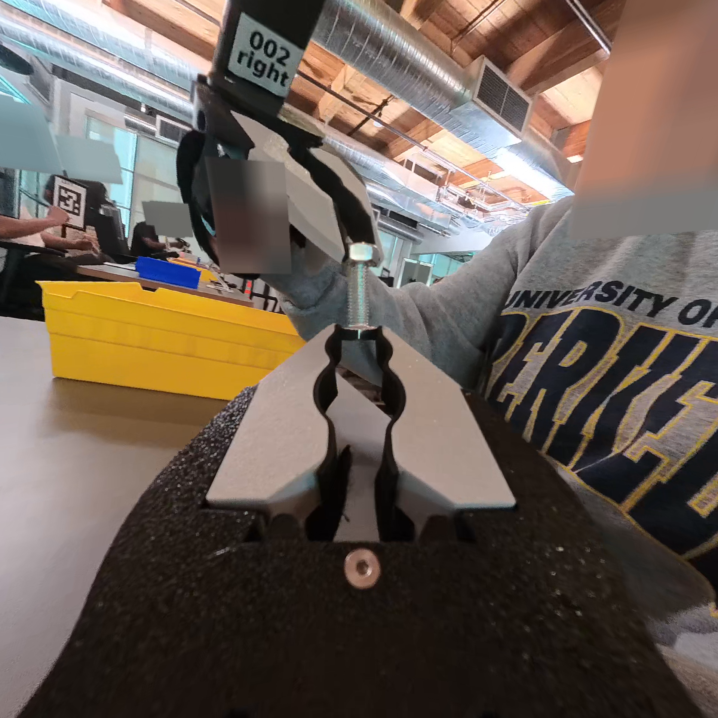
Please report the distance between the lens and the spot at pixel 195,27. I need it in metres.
About 3.427 metres

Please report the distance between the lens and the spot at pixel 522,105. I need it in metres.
About 2.780 metres

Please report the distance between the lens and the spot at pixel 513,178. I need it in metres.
About 4.558 metres

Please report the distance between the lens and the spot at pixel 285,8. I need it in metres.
About 0.166 metres

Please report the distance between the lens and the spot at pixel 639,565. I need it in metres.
About 0.218 metres

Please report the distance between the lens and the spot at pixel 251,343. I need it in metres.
About 0.366 metres

